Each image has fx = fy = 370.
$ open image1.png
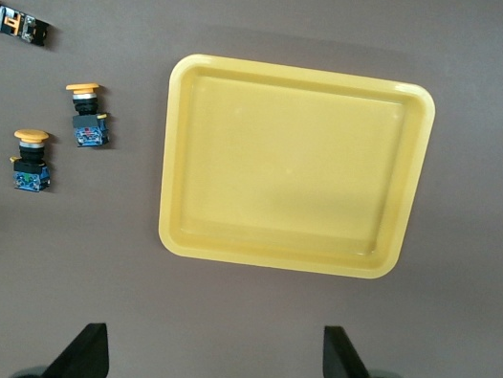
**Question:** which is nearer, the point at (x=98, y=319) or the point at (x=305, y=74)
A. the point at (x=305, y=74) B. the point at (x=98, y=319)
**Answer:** A.

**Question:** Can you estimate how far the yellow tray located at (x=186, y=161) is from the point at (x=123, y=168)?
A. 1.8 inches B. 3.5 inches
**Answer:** B.

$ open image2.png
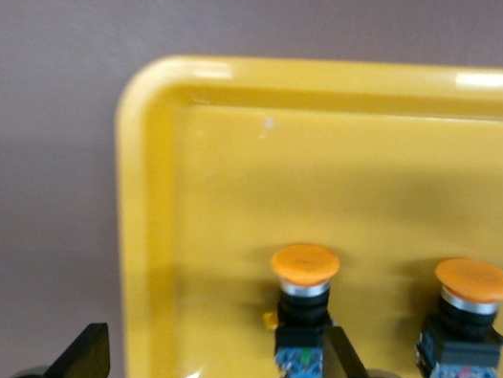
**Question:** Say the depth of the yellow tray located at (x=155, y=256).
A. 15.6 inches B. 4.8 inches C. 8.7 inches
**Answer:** C.

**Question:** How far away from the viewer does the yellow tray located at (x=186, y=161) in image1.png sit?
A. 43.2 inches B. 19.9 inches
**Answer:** B.

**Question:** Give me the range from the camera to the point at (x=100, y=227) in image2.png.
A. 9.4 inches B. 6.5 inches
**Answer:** A.

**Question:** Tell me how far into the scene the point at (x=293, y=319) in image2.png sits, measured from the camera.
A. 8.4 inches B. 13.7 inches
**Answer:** A.

